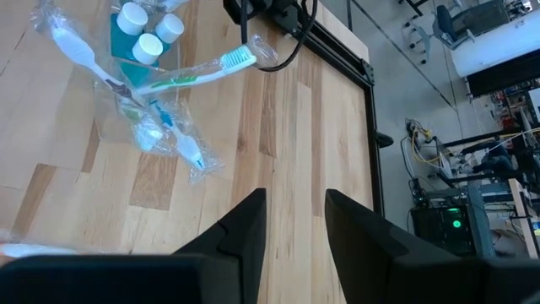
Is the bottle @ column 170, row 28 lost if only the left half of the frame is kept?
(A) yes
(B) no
B

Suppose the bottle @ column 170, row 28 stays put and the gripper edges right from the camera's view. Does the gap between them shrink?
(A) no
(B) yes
A

